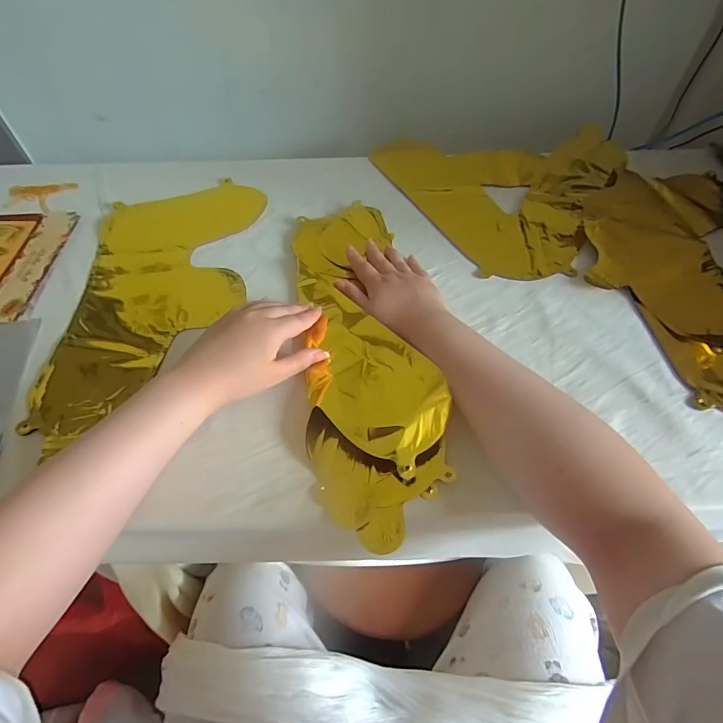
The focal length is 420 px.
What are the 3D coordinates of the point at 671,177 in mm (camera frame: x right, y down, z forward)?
(489, -291, 660)

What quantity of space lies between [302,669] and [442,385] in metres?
0.361

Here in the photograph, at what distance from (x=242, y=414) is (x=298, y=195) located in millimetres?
364

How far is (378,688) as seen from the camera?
0.470 metres

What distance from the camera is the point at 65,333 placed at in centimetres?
47.8

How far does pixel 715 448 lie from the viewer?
0.387 metres

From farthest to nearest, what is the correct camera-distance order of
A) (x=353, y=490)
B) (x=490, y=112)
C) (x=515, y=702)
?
(x=490, y=112) > (x=515, y=702) > (x=353, y=490)

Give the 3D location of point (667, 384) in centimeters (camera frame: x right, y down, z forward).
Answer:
(31.0, 2.3, 42.4)

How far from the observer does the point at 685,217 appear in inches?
22.34

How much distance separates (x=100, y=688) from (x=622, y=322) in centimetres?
81.8

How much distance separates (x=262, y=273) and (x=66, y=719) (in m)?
0.638

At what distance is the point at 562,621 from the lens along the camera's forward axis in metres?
0.496

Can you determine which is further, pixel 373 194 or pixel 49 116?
pixel 49 116

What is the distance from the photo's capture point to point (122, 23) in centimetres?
70.8

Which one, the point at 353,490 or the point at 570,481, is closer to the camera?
the point at 570,481

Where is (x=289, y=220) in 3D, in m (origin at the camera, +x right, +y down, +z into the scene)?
(-0.100, -0.196, 0.581)

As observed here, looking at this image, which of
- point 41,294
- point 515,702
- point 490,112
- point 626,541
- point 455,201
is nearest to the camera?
point 626,541

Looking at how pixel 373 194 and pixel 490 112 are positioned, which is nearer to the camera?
pixel 373 194

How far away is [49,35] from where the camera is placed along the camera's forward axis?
2.377 ft

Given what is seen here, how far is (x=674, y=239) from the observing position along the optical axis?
21.46 inches

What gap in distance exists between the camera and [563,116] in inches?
28.95

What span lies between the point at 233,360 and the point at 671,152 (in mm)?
741

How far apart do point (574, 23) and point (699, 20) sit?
0.213 metres
